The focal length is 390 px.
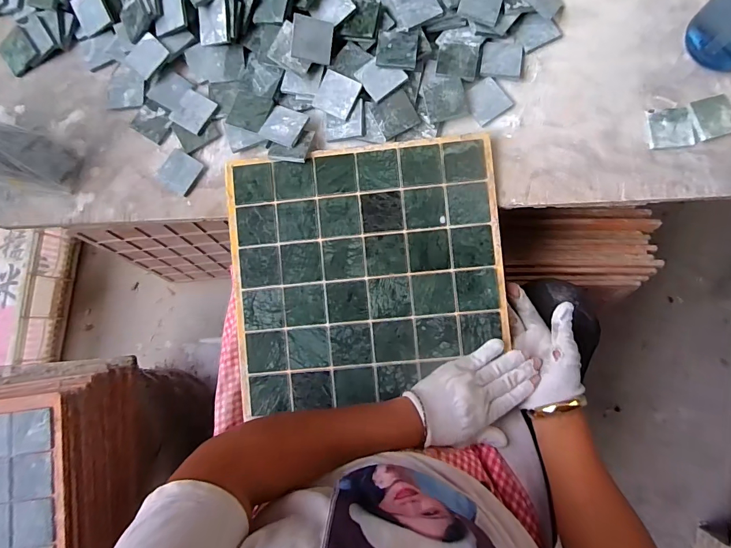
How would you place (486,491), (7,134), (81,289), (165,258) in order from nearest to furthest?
1. (486,491)
2. (7,134)
3. (165,258)
4. (81,289)

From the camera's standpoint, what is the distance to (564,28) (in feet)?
1.624

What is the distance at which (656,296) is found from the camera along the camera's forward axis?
0.871m

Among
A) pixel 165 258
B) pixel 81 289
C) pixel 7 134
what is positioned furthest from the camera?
pixel 81 289

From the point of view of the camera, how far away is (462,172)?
1.531ft

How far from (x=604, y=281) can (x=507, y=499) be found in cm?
35.2

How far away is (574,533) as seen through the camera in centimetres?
38.4

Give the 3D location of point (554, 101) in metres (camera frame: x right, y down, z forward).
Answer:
(0.234, -0.214, 0.481)

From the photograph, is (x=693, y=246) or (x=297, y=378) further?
(x=693, y=246)

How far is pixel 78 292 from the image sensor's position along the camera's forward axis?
36.29 inches

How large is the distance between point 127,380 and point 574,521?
0.589 metres

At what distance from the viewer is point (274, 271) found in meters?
0.483

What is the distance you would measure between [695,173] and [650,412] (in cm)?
62.2

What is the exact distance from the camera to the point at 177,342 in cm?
94.9

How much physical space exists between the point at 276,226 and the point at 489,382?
313mm

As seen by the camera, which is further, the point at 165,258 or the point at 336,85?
the point at 165,258

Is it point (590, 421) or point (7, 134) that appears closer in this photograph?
point (7, 134)

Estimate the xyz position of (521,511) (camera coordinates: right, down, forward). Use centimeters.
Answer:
(16.4, 25.1, 40.9)

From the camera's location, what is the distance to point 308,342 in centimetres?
47.3

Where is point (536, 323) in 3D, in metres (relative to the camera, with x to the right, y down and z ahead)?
(0.209, 0.061, 0.473)

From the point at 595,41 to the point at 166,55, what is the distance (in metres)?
0.552

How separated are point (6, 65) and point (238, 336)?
0.480 m

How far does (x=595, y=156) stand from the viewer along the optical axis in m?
0.463
